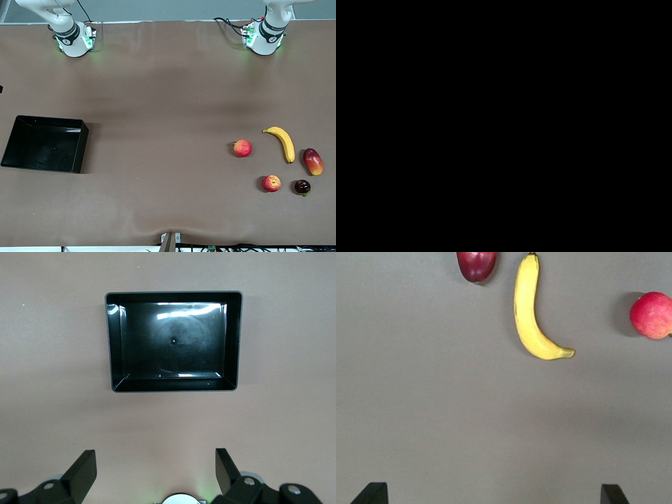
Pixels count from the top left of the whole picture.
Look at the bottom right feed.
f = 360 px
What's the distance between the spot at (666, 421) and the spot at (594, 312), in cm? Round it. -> 25
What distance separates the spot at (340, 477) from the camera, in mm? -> 745
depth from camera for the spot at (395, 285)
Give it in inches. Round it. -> 26
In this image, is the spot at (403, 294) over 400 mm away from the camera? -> Yes
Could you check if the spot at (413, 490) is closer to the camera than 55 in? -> Yes
